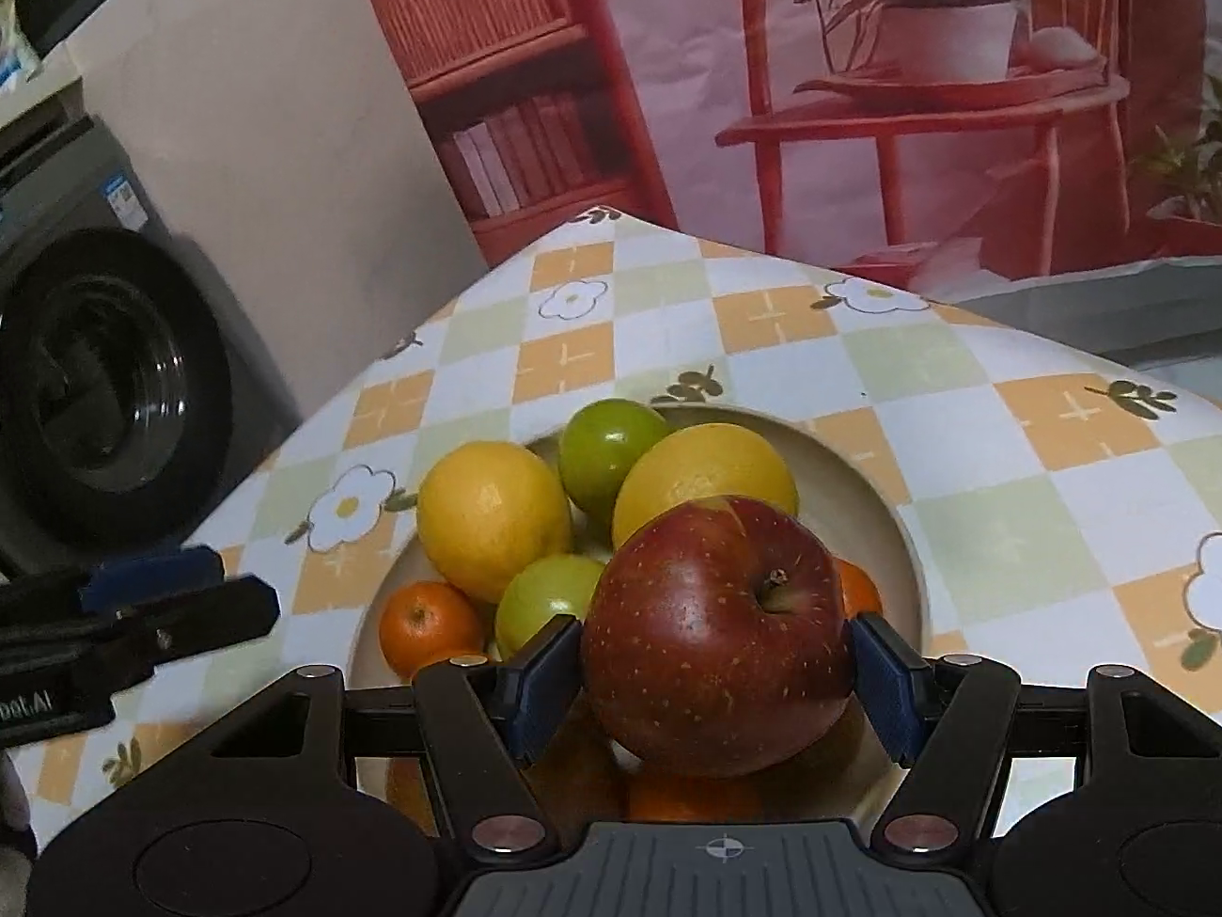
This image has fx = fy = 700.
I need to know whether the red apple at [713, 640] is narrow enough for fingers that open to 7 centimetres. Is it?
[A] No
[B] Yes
B
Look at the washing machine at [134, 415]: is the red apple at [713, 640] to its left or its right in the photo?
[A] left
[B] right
B
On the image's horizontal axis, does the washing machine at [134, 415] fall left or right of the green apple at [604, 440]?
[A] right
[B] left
B
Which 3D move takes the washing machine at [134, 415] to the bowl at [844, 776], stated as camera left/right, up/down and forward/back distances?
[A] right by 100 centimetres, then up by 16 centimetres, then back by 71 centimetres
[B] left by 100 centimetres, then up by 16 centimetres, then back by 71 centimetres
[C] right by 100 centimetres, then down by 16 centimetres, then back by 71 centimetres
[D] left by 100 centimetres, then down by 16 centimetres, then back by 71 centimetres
C
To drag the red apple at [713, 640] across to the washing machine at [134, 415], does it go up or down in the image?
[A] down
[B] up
B
